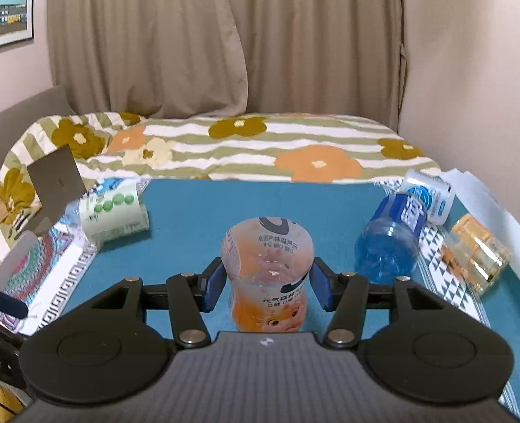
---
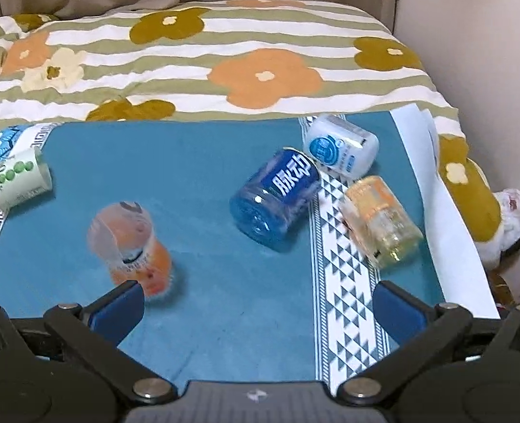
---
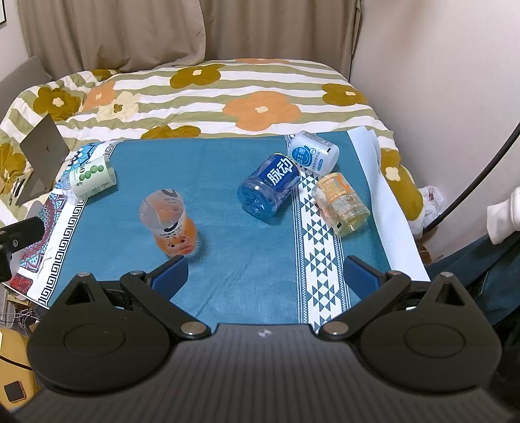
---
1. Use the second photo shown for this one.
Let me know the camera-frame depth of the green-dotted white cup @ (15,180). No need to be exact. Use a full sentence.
Measured from the camera, the green-dotted white cup @ (15,180) is 364 millimeters away.
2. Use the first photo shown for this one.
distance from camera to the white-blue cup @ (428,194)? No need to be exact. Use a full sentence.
The camera sees the white-blue cup @ (428,194) at a depth of 271 millimeters.
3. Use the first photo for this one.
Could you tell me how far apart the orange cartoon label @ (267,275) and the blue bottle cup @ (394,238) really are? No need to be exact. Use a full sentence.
The segment joining the orange cartoon label @ (267,275) and the blue bottle cup @ (394,238) has a length of 142 millimeters.
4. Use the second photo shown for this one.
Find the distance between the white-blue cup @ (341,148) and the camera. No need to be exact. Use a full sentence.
The white-blue cup @ (341,148) appears at a camera distance of 395 millimeters.
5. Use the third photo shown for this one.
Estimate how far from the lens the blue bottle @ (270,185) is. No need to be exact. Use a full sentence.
The blue bottle @ (270,185) has a depth from the camera of 334 millimeters.
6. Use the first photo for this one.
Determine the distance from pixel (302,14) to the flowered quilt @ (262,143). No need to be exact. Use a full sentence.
Taking depth into account, pixel (302,14) and the flowered quilt @ (262,143) are 815 millimeters apart.
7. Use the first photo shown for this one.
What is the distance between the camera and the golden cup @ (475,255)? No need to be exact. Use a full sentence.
Along the camera's viewing axis, the golden cup @ (475,255) is 187 millimeters out.
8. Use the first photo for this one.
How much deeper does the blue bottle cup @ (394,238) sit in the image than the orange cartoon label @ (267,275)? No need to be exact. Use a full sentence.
Relative to the camera, the blue bottle cup @ (394,238) is deeper than the orange cartoon label @ (267,275) by 83 millimeters.
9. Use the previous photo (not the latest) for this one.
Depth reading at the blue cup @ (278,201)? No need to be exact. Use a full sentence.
The estimated depth of the blue cup @ (278,201) from the camera is 337 millimeters.
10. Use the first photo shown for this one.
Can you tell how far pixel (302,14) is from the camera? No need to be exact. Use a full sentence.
The estimated depth of pixel (302,14) from the camera is 1027 millimeters.
